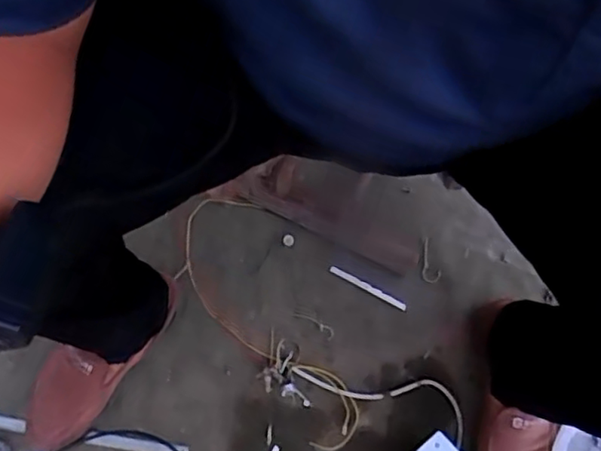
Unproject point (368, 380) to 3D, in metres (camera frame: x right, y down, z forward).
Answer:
(0.089, 0.204, 0.789)

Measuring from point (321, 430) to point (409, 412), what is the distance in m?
0.115

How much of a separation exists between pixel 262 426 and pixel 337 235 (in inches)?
10.68

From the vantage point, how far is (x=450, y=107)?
333mm

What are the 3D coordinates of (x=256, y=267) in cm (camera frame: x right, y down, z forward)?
(-6.1, 5.8, 83.3)

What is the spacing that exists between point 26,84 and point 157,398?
1.788 ft

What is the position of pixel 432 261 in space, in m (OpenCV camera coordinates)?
(0.185, 0.050, 0.843)

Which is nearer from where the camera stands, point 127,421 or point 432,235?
point 127,421

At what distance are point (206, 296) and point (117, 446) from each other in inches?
8.64

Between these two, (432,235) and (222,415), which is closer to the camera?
(222,415)

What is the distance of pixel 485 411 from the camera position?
75.2cm

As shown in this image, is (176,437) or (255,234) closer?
(176,437)

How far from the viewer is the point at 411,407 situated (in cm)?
77.2

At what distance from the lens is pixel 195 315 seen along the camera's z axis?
81.3cm

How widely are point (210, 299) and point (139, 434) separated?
194mm

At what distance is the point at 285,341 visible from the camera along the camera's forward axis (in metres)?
0.794

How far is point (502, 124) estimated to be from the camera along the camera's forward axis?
0.330 m

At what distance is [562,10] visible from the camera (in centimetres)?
24.9

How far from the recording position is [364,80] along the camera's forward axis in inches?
13.10

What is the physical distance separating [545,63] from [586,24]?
0.030 metres

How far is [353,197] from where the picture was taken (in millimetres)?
845
